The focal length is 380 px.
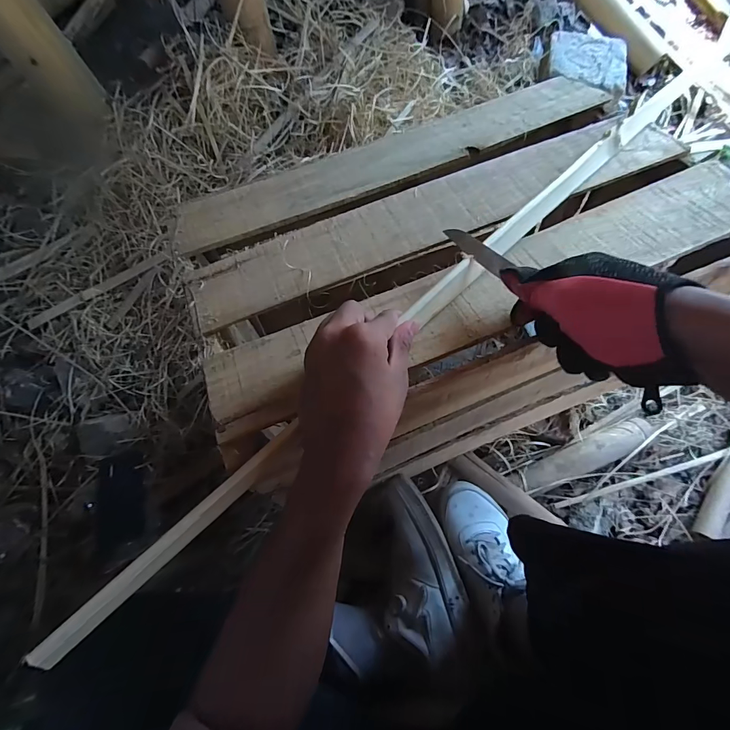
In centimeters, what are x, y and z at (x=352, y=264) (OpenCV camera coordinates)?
(-1.3, -10.6, 39.6)

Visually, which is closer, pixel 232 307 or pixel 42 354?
pixel 232 307

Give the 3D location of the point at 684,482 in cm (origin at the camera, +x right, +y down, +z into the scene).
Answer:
(57.8, 21.2, 67.9)

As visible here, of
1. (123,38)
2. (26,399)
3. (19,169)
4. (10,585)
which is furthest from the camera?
(123,38)

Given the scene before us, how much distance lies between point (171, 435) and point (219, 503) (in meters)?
0.53

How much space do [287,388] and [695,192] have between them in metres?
0.47

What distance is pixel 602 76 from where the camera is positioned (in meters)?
0.91

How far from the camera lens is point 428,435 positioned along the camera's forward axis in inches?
17.99

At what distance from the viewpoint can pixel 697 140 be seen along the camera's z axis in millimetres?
924

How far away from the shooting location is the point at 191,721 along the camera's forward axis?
0.27 meters

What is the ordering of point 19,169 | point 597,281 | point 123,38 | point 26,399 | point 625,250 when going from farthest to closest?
point 123,38
point 19,169
point 26,399
point 625,250
point 597,281

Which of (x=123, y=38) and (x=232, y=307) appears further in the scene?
(x=123, y=38)

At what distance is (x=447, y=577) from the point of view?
49.9 centimetres

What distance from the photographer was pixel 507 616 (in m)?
0.45

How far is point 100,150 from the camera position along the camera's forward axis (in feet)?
2.66

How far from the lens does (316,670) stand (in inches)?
11.90

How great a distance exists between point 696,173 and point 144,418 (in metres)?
0.93

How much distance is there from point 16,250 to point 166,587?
33.04 inches

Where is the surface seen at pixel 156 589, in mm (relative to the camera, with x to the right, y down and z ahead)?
(-337, 363, 608)

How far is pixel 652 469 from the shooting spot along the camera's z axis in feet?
2.24

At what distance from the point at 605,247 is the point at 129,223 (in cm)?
89.1

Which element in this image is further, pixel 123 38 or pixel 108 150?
pixel 123 38

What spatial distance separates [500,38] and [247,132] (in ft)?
2.53
